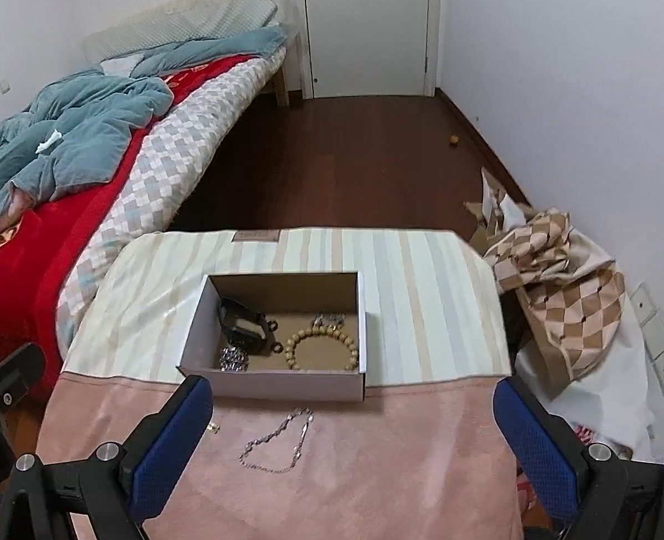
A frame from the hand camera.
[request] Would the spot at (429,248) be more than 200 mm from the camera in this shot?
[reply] yes
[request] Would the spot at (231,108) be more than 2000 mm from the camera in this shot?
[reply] no
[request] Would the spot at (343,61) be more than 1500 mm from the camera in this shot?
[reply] yes
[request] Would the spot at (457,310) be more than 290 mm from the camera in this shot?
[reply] yes
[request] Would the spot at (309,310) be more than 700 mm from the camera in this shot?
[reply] no
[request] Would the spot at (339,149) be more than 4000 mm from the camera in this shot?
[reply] no
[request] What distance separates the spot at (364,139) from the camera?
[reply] The camera is 1690 mm from the spot at (364,139).
